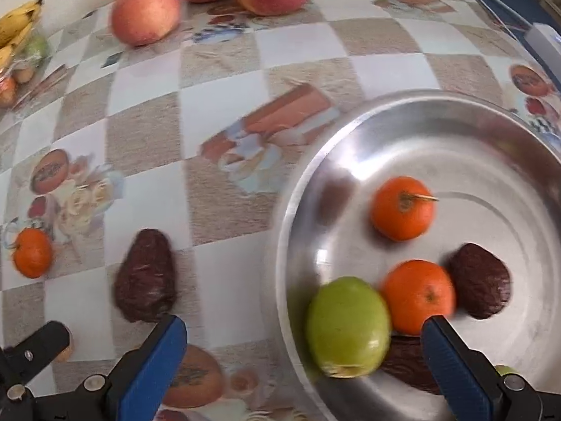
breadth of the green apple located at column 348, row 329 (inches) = 1.5
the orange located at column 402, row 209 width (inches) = 1.3
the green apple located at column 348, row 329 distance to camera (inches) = 5.1
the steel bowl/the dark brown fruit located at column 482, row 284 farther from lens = steel bowl
